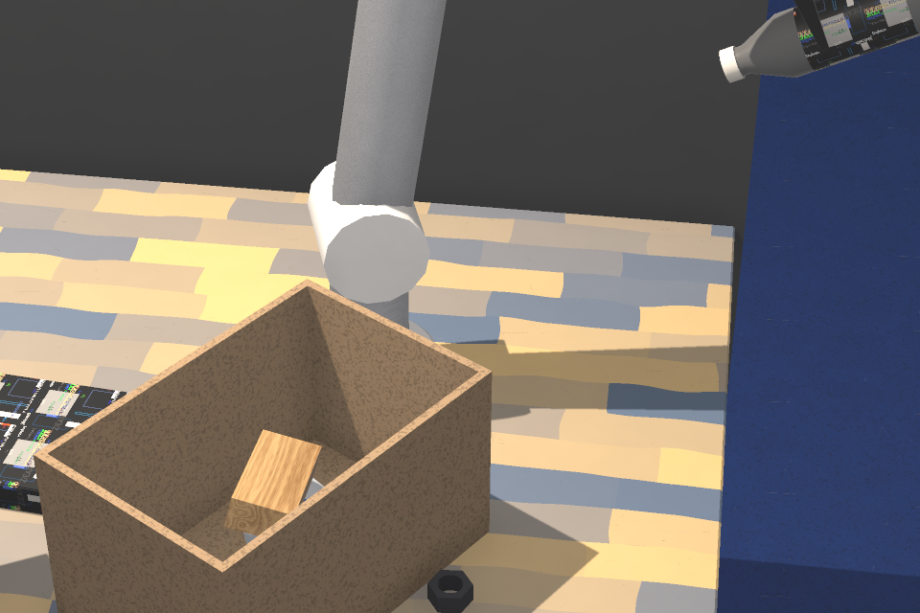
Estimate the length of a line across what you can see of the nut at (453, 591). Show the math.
Physical size: about 3.6 cm
Edges: (427, 591), (472, 591)
Size in pixels = 472 - 427 = 45 px
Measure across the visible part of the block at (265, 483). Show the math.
Physical size: about 5.2 cm
Edges: (242, 474), (304, 498)
Size in pixels = sqrt((304 - 242)^2 + (498 - 474)^2) = 66 px
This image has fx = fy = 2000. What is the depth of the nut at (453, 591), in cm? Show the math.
Distance = focal length * physical size / size in pixels = 2000 * 3.6 / 45 = 160.0 cm
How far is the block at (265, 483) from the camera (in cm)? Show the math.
Distance = focal length * physical size / size in pixels = 2000 * 5.2 / 66 = 157.6 cm
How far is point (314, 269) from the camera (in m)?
1.996
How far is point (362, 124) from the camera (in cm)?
166.2
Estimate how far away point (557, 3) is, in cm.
194.3
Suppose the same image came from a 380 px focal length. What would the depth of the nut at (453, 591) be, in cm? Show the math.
Distance = focal length * physical size / size in pixels = 380 * 3.6 / 45 = 30.4 cm
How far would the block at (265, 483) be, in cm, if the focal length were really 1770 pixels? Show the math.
Distance = focal length * physical size / size in pixels = 1770 * 5.2 / 66 = 139.5 cm
